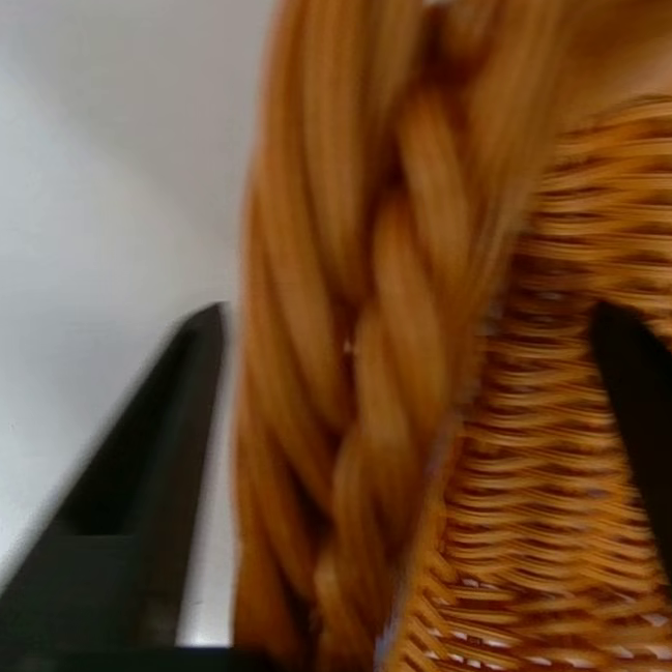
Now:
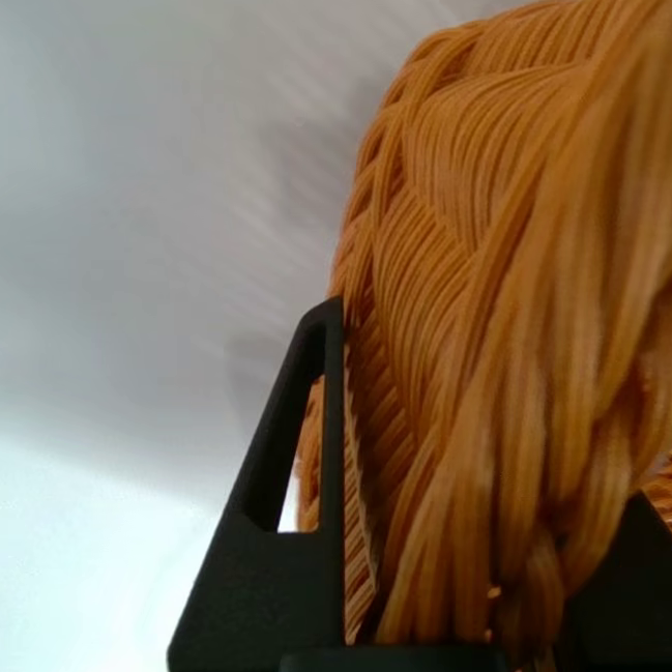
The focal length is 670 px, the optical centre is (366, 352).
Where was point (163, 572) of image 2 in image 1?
out of view
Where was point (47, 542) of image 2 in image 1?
out of view
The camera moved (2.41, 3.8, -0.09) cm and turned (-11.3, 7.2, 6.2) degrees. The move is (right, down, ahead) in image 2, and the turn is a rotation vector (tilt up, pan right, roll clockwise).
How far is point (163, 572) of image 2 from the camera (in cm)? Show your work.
In image 1: out of view, so can't triangulate
Estimated depth ≈ 26.6 cm
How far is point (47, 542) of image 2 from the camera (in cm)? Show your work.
In image 1: out of view, so can't triangulate
Estimated depth ≈ 23.3 cm
